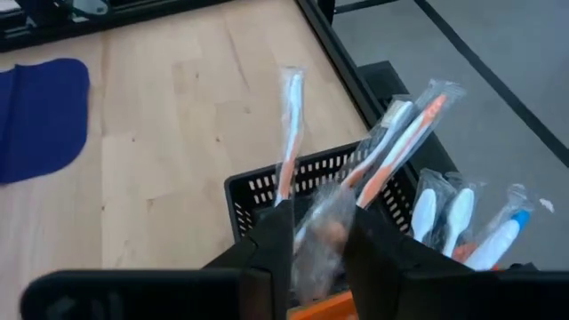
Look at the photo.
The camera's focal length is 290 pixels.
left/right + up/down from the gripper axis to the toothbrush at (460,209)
Right 11.2 cm / down 4.6 cm
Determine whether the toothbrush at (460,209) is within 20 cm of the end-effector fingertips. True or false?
True
